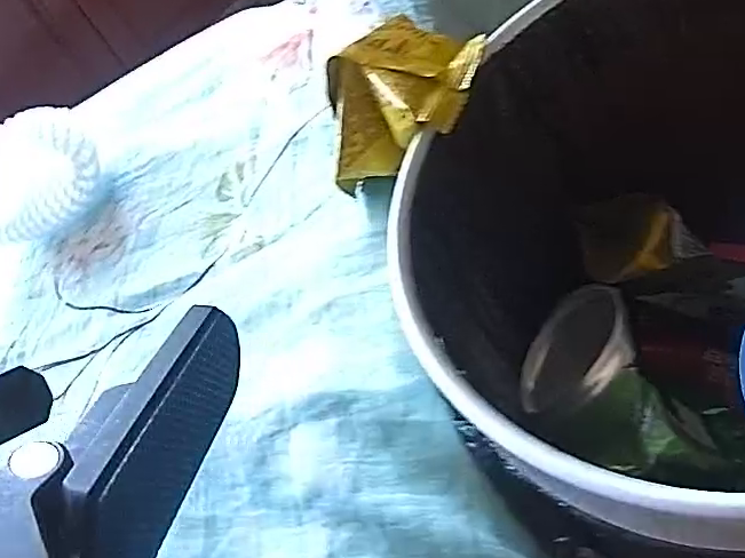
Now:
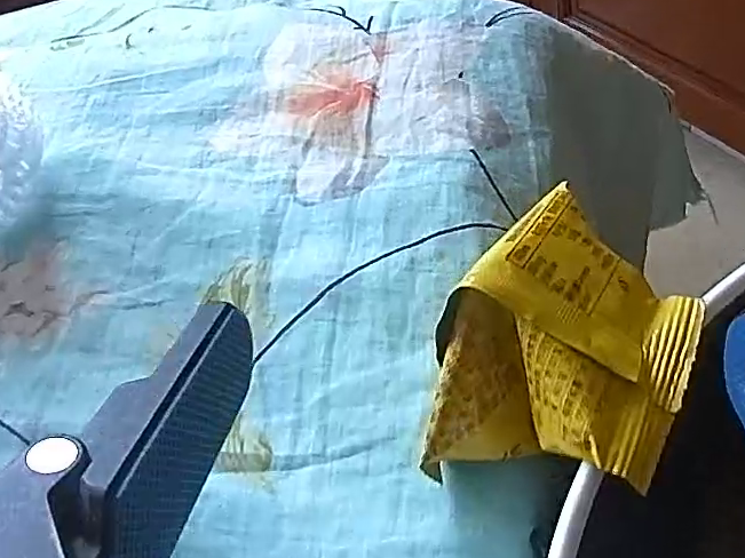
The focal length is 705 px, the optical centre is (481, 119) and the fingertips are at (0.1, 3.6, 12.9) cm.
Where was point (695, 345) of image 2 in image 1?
[479, 57]
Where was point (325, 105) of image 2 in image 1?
[281, 52]
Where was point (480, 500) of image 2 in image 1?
[383, 202]
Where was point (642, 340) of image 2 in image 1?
[446, 64]
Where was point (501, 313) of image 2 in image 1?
[359, 76]
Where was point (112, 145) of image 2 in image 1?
[147, 134]
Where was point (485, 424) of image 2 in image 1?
[372, 149]
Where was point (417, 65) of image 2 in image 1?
[336, 8]
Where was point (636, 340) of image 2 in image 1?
[441, 65]
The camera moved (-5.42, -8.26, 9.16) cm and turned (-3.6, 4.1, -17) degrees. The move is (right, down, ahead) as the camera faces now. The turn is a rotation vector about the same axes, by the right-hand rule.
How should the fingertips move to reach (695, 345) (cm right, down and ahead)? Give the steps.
Match in image 1: (479, 57)
Lens distortion: large, but it has little effect on this depth
Without the rotation = (479, 57) rotated by (3.6, -4.1, 17) degrees = (454, 7)
Disparity in y = 7 - 345 = -338 px
Pixels from centre = 7 - 119 = -112 px
Depth = (focal length * move down - pixels from centre * move ahead) / disparity = (705 * (-8.26) - (-112) * 9.16) / (-338) = (-5823.3 - (-1025.92)) / (-338) = -4797.38 / (-338) = 14.2 cm
Right of the camera ~ 4.6 cm
Down from the camera ~ 4.9 cm
Offset = (right, down, depth) - fingertips = (4.6, 4.9, 14.2) - (0.1, 3.6, 12.9) = (4.5, 1.3, 1.3) cm
Between the fingers? maybe
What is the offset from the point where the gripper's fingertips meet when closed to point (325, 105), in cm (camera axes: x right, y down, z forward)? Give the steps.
Match in image 1: (281, 52)
Lens distortion: small
Without the rotation = (281, 52) rotated by (3.6, -4.1, 17) degrees = (260, -60)
Disparity in y = -60 - 105 = -165 px
Pixels from centre = -60 - 119 = -179 px
Depth = (focal length * move down - pixels from centre * move ahead) / disparity = (705 * (-8.26) - (-179) * 9.16) / (-165) = (-5823.3 - (-1639.64)) / (-165) = -4183.66 / (-165) = 25.4 cm
Right of the camera = (x - centre x) * depth / focal length = (325 - 481) * 25.4 / 705 = -5.6 cm
Down from the camera = (y - centre y) * depth / focal length = (105 - 119) * 25.4 / 705 = -0.5 cm
Offset = (right, down, depth) - fingertips = (-5.6, -0.5, 25.4) - (0.1, 3.6, 12.9) = (-5.7, -4.1, 12.5) cm
Between the fingers? no
